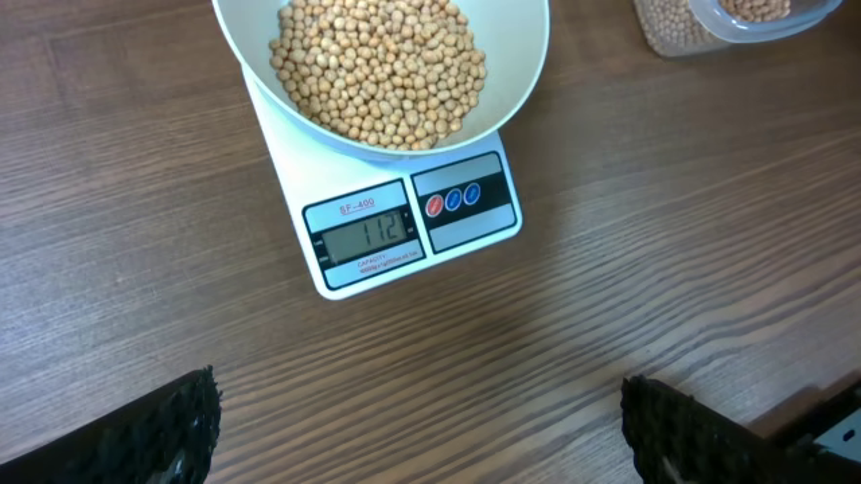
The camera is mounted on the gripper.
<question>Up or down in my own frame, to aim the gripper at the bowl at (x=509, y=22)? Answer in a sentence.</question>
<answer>In the gripper's own frame, the vertical direction toward the bowl at (x=509, y=22) is up.</answer>
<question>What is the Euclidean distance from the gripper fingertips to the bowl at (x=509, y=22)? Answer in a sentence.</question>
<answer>That's about 23.6 cm.</answer>
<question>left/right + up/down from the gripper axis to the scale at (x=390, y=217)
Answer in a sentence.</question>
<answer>The in-plane displacement from the gripper axis to the scale at (x=390, y=217) amounts to 2.7 cm to the left and 3.9 cm down.</answer>
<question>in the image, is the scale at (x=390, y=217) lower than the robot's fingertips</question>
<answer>No.</answer>
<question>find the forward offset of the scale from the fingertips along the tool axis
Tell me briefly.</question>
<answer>Approx. 19.4 cm.</answer>
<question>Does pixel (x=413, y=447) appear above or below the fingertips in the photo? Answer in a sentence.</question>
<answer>Pixel (x=413, y=447) appears below the fingertips in the photo.</answer>
